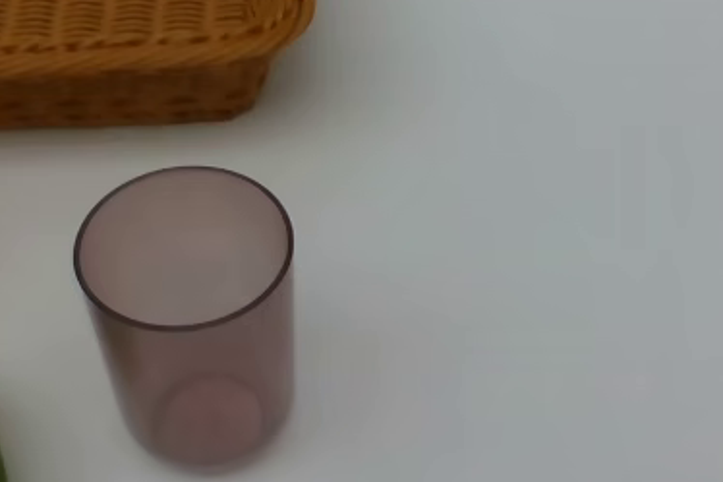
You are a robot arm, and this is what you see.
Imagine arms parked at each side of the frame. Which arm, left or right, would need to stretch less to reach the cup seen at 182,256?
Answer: left
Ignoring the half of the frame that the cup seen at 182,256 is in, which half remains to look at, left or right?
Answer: right
